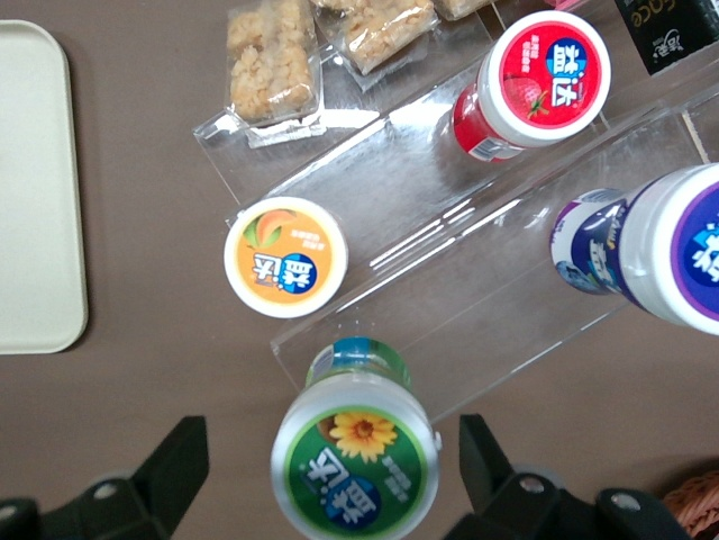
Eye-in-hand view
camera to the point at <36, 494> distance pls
378 millimeters.
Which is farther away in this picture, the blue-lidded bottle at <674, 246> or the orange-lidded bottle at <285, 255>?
The orange-lidded bottle.
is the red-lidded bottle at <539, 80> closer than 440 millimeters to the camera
Yep.
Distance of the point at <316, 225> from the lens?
192 millimeters.
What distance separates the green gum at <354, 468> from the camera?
136 millimeters.
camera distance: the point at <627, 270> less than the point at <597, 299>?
Yep.
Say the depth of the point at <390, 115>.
349 millimeters.
